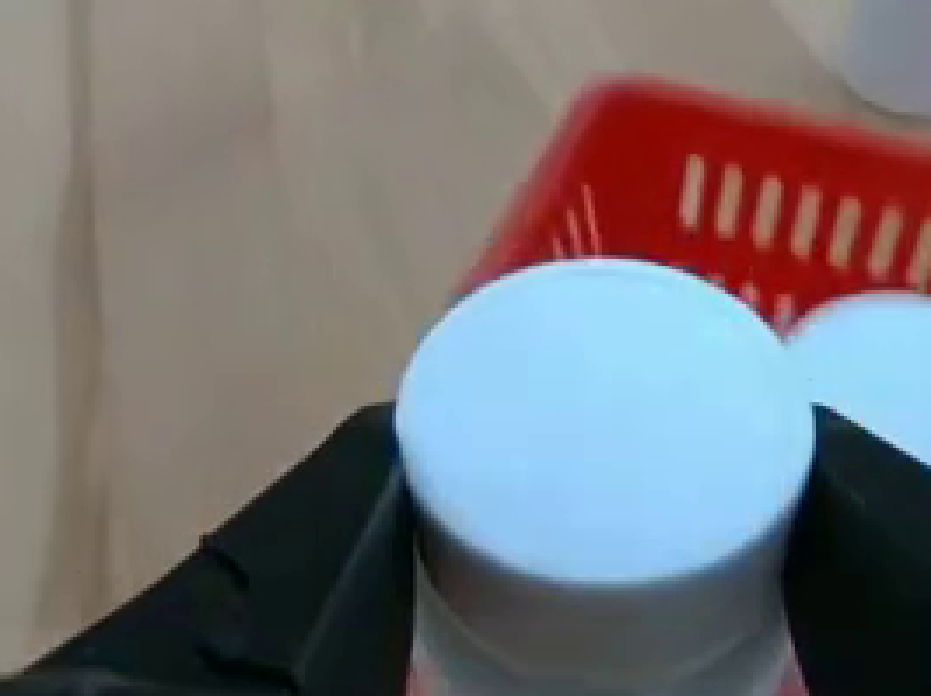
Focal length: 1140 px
| width of the round white cap at (600, 403) (centimeters) | 3.2 |
| direct distance the round white cap at (600, 403)–the red basket at (810, 211) (centimeters) | 12.2 |
| farther target (the round white cap at (600, 403), the red basket at (810, 211)) | red basket |
